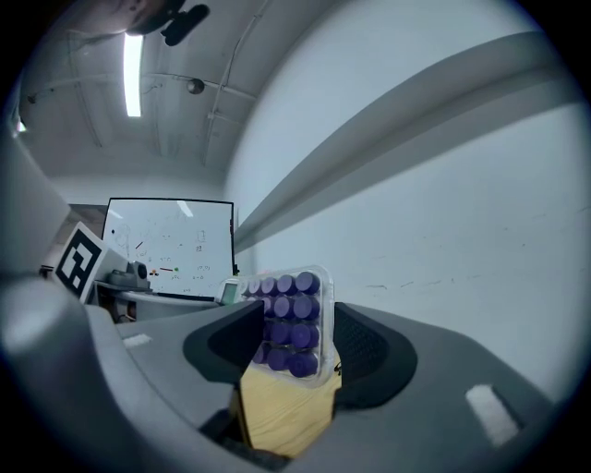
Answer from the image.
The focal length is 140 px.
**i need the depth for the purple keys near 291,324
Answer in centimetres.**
9.5

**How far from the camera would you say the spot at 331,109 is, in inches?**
14.9

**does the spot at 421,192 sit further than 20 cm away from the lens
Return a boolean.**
true

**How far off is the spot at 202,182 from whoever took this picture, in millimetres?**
2155

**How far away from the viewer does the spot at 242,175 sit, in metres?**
1.215

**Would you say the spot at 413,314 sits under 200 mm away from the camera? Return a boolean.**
false

